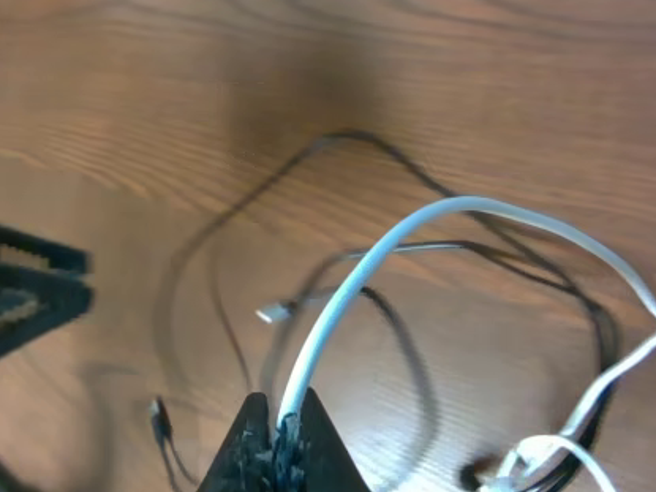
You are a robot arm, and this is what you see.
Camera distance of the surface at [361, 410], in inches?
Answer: I'd say 16.3 in.
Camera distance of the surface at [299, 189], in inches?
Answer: I'd say 18.8 in.
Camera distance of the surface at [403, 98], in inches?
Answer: I'd say 17.6 in.
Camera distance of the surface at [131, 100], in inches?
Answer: I'd say 23.8 in.
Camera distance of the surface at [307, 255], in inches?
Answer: I'd say 18.2 in.
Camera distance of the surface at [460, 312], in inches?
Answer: I'd say 15.6 in.
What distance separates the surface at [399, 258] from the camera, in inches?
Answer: Looks like 16.7 in.
